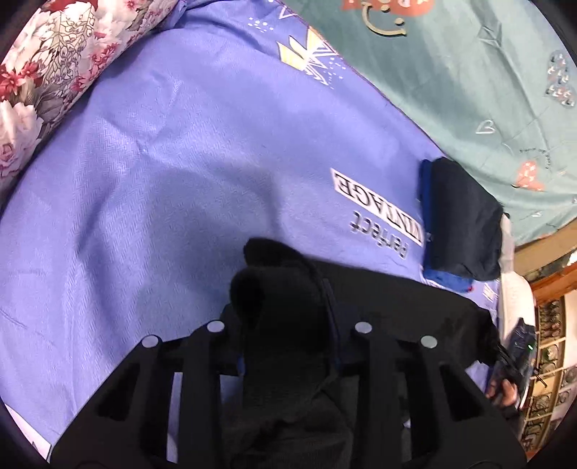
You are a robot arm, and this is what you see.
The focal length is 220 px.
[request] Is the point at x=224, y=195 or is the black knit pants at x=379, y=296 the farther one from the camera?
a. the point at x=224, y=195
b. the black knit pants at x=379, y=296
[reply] b
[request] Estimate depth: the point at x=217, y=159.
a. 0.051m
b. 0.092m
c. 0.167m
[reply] c
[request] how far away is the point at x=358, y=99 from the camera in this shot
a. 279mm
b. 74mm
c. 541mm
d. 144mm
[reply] a
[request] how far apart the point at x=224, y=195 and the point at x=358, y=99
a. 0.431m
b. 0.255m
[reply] b
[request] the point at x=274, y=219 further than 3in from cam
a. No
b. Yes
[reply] b
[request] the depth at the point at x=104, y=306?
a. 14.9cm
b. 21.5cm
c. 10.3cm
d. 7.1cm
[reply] c
